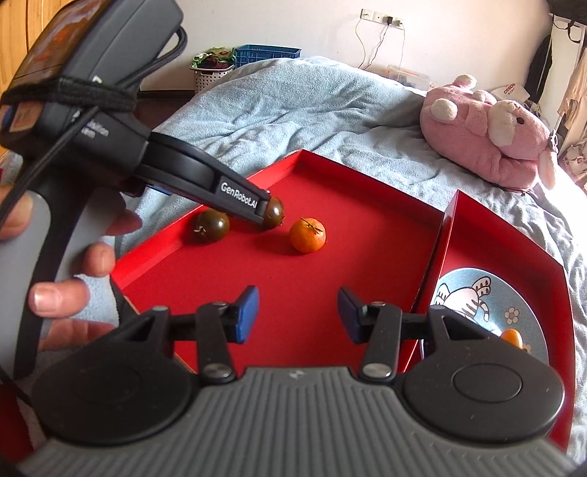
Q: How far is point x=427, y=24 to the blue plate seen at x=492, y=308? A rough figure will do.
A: 2.24 meters.
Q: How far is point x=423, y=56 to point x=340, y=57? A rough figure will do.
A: 0.69 meters.
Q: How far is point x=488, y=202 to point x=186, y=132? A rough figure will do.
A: 0.68 meters.
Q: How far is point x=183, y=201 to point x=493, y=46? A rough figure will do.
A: 2.62 meters.
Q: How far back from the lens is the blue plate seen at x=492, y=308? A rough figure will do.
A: 0.27 meters.
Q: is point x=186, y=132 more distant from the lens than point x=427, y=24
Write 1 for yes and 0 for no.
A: 0
